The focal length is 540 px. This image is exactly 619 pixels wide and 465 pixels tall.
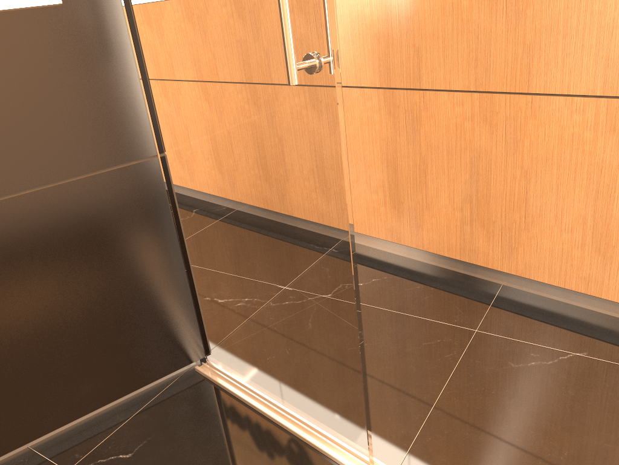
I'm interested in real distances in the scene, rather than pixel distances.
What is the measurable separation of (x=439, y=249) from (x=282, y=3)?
1.84 metres

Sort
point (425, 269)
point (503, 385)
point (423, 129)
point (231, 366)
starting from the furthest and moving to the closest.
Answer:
point (425, 269), point (423, 129), point (231, 366), point (503, 385)

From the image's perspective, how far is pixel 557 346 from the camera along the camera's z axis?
7.07ft

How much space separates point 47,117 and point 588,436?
199 cm

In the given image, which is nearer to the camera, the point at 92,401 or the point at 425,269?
the point at 92,401

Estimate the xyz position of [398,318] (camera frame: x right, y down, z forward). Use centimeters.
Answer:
(41, 39, 245)

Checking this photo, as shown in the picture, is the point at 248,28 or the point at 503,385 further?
the point at 503,385

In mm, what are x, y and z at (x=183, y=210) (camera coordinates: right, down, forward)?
(-451, -79, 1917)

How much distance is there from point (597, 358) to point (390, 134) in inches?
53.1

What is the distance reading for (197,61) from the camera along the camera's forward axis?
154 cm

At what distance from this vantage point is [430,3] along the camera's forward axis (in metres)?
2.27

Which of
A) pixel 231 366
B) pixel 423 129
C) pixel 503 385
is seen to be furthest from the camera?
pixel 423 129

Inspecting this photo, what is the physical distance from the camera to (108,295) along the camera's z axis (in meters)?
1.94

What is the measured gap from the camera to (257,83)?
139 centimetres

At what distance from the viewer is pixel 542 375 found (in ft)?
6.61

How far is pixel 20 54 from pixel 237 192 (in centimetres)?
75

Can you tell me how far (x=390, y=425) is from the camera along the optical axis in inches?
73.7

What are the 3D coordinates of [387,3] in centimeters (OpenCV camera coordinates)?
(35, -103, 241)

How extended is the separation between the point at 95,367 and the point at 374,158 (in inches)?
65.2

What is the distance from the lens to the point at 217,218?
178 cm

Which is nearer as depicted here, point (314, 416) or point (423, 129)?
point (314, 416)

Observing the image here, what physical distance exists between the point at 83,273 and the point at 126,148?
46cm

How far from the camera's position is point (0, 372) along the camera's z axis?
1.79 meters
